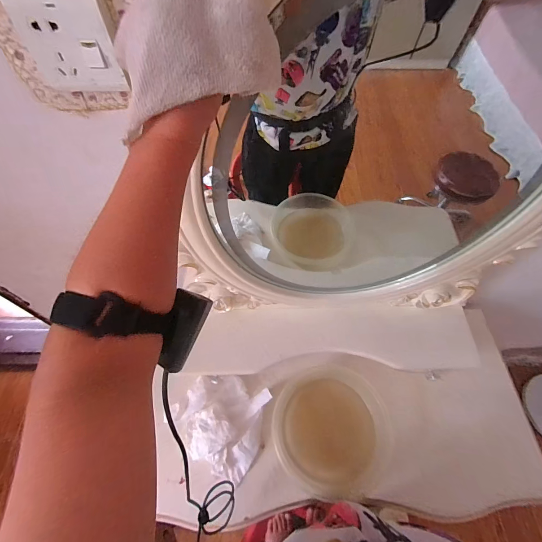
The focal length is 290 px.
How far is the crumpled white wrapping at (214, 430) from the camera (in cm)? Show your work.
Edge pixels: (238, 375), (193, 461)
Actual size ≈ 22.2 cm
Size in the image = √((238 - 193)² + (461 - 375)²) = 97 px
Distance = focal length × actual size / size in the image = 290 × 22.2 / 97 = 66.4 cm
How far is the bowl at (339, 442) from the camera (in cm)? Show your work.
Edge pixels: (331, 367), (331, 500)
Actual size ≈ 30.9 cm
Size in the image = 500 - 367 = 133 px
Distance = focal length × actual size / size in the image = 290 × 30.9 / 133 = 67.4 cm
